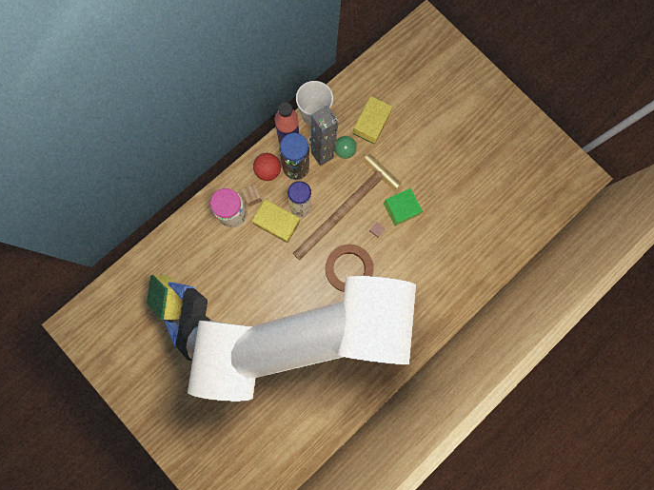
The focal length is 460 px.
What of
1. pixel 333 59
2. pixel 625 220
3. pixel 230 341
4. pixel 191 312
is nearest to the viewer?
pixel 230 341

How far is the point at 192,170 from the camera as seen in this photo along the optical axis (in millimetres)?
1810

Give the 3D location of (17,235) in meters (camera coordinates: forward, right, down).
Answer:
(1.315, -0.881, -0.027)

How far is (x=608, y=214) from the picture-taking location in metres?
1.03

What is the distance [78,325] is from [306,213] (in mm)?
600

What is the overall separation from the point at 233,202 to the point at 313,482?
664mm

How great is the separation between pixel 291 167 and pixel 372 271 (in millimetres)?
311

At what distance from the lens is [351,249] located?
3.676 feet

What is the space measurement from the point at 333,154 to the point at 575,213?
0.63m

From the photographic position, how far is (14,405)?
5.620 feet

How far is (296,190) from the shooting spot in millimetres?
1028

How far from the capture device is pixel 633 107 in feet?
6.62

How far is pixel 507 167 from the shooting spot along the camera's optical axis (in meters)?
1.20

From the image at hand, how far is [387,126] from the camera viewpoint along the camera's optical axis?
3.957 feet

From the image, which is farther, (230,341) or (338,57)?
(338,57)

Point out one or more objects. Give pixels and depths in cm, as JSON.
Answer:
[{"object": "block", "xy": [251, 195], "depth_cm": 112.4}, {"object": "ball", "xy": [346, 147], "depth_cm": 113.4}, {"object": "box", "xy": [324, 134], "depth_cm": 99.5}, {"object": "jar", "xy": [294, 156], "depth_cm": 103.3}]

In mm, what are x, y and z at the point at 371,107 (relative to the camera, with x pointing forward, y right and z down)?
(1173, 112, -346)

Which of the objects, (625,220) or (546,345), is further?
(625,220)
